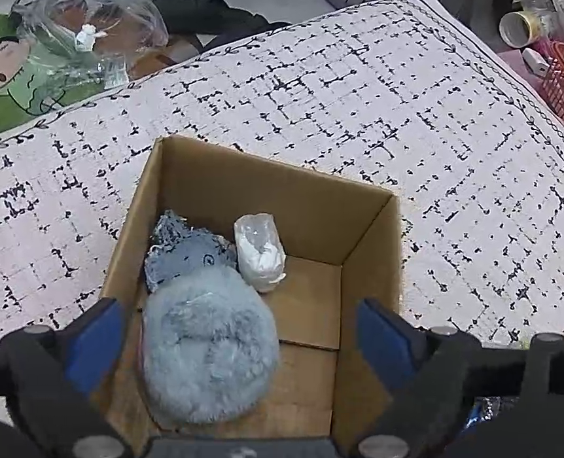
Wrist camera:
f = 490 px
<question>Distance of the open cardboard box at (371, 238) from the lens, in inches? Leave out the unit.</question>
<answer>12.0</answer>
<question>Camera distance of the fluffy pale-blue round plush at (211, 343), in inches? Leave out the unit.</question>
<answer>9.6</answer>
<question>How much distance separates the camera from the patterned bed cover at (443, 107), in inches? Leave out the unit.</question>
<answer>19.1</answer>
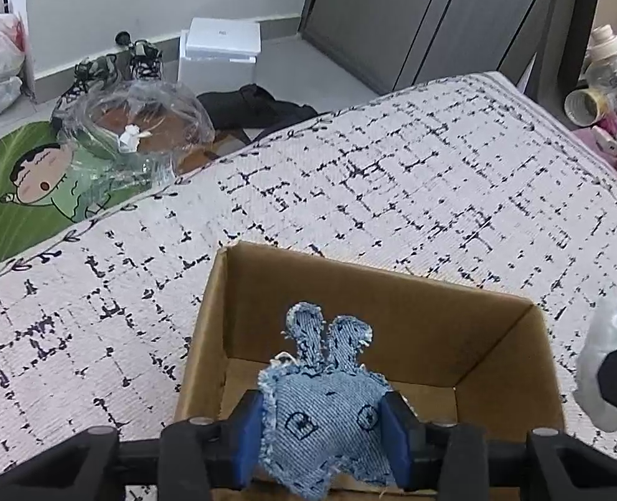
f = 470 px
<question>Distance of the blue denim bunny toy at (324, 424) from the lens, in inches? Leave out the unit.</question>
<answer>5.3</answer>
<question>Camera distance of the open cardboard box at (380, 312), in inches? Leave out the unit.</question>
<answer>8.2</answer>
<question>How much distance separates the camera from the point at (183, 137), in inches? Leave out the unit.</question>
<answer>37.5</answer>
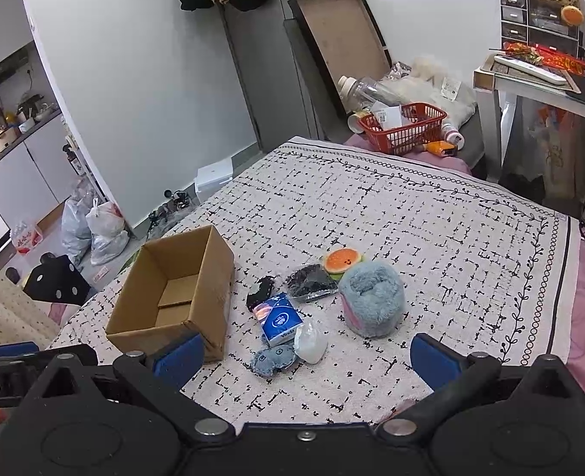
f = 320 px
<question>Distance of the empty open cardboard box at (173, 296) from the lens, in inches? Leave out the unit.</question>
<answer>20.6</answer>
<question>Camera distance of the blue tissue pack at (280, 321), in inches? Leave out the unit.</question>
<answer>15.5</answer>
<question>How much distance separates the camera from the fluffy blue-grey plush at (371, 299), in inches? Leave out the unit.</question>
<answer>13.7</answer>
